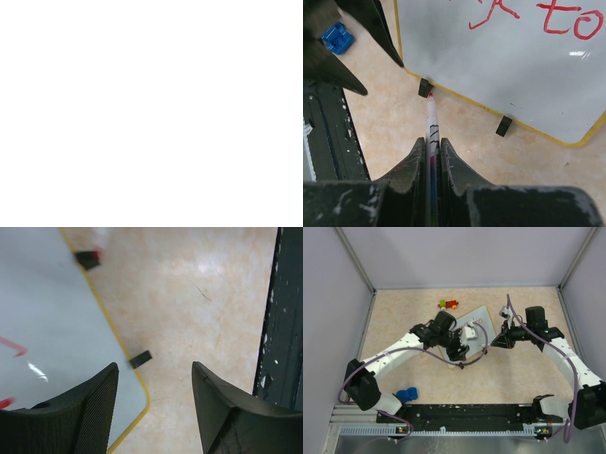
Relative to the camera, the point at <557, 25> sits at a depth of 8 in.
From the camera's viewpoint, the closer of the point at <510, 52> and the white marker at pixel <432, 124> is the white marker at pixel <432, 124>.
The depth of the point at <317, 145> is 16 in.
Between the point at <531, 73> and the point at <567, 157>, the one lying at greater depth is the point at <567, 157>.
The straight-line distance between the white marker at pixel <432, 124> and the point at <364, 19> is 4 in.
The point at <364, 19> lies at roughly 7 in from the camera.
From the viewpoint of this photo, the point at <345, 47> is 17 in away.
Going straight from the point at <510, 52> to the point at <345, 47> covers 15 in.
